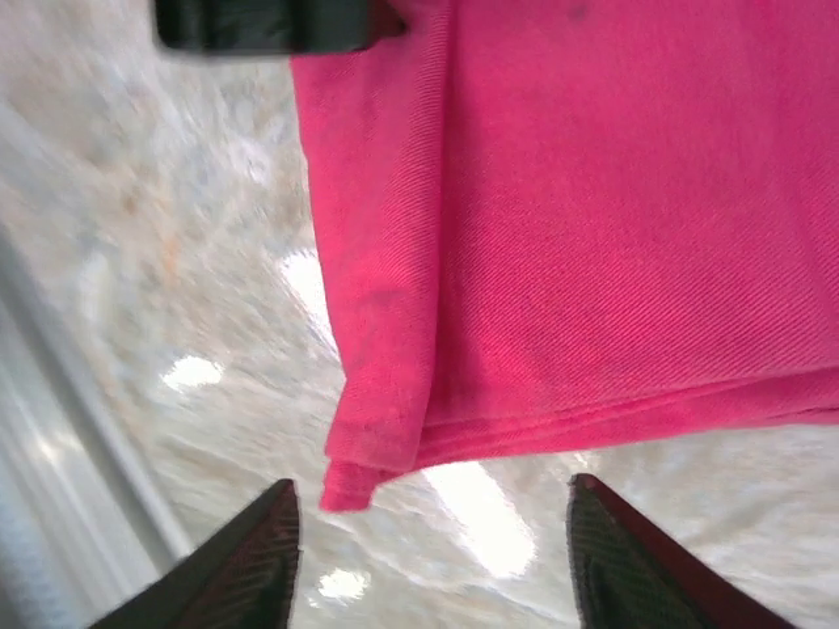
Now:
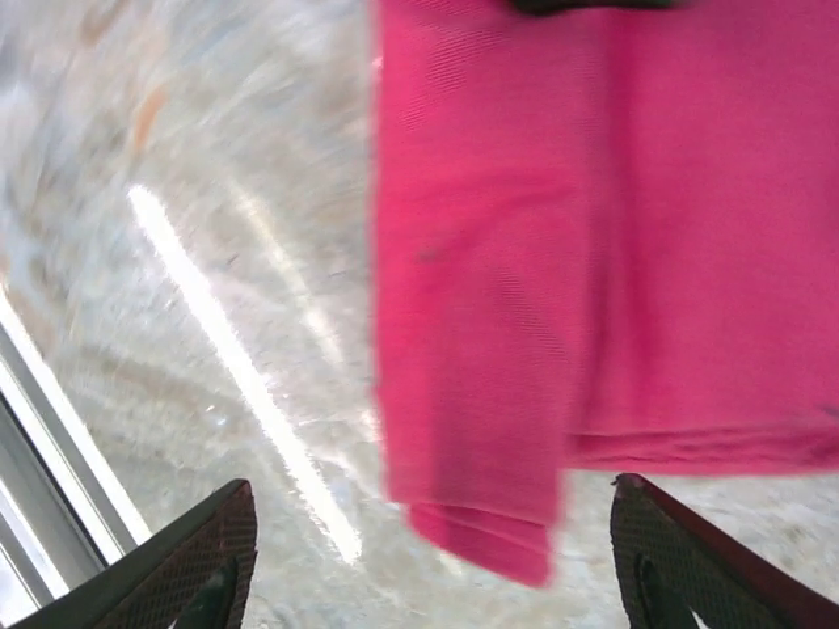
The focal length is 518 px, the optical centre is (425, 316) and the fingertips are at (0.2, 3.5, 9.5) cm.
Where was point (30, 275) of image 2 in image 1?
[123, 388]
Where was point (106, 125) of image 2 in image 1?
[149, 269]
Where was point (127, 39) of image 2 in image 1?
[151, 202]
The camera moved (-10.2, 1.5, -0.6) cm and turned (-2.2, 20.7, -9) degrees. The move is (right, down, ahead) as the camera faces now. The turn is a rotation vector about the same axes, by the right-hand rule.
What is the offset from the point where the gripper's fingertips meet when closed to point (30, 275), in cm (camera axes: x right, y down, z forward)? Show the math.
In image 1: (123, 388)
Lens distortion: small
Corrected for the turn = (123, 388) rotated by (2.2, -20.7, 9) degrees = (-221, 306)
Shift in x = -221 - 30 = -251 px
Pixels from centre = -221 - 425 = -646 px
Depth = (focal length * move right - pixels from centre * move ahead) / shift = (518 * (-10.2) - (-646) * (-0.6)) / (-251) = (-5283.6 - 387.6) / (-251) = -5671.2 / (-251) = 22.6 cm
Right of the camera ≈ -17.5 cm
Down from the camera ≈ -1.8 cm
Offset = (right, down, depth) - fingertips = (-17.5, -1.8, 22.6) - (0.2, 3.5, 9.5) = (-17.7, -5.3, 13.1) cm
Between the fingers? no
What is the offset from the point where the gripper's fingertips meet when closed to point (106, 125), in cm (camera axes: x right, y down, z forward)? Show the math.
In image 1: (149, 269)
Lens distortion: small
Corrected for the turn = (149, 269) rotated by (2.2, -20.7, 9) degrees = (-150, 154)
Shift in x = -150 - 106 = -256 px
Pixels from centre = -150 - 425 = -575 px
Depth = (focal length * move right - pixels from centre * move ahead) / shift = (518 * (-10.2) - (-575) * (-0.6)) / (-256) = (-5283.6 - 345) / (-256) = -5628.6 / (-256) = 22.0 cm
Right of the camera ≈ -13.7 cm
Down from the camera ≈ -8.2 cm
Offset = (right, down, depth) - fingertips = (-13.7, -8.2, 22.0) - (0.2, 3.5, 9.5) = (-13.9, -11.7, 12.5) cm
Between the fingers? no
